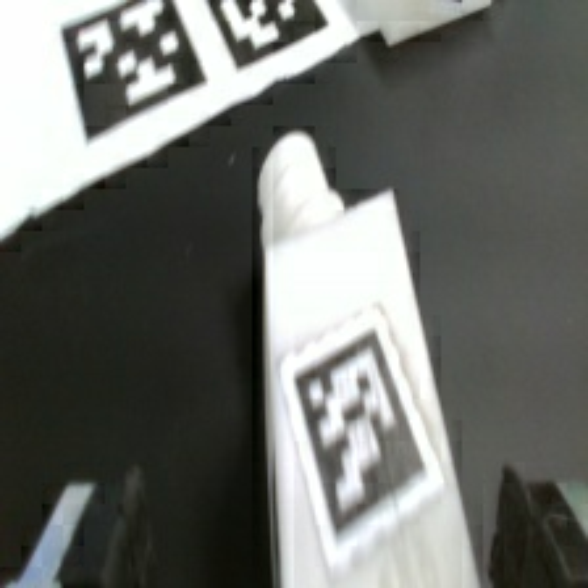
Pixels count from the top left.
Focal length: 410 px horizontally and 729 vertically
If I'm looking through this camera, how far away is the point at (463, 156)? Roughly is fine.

17 cm

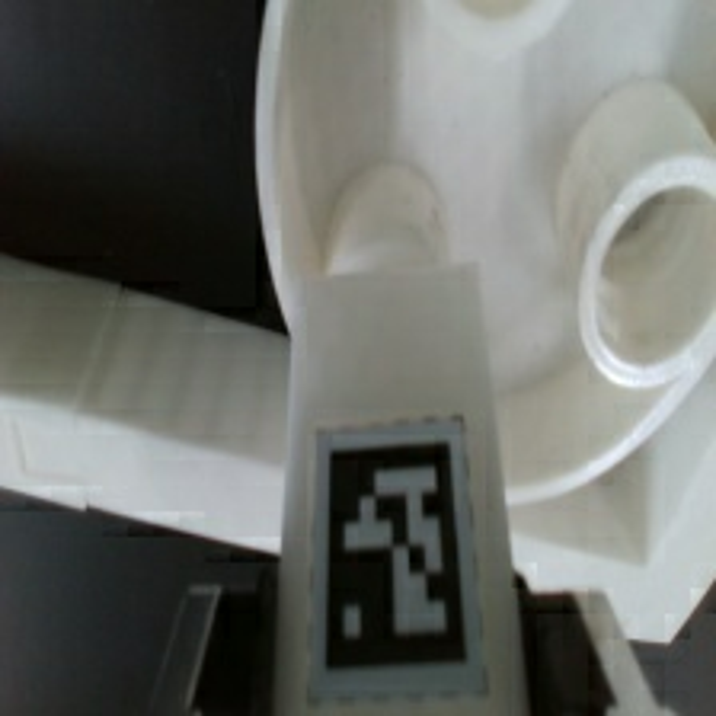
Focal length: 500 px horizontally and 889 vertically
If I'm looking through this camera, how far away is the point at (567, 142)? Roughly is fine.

12 cm

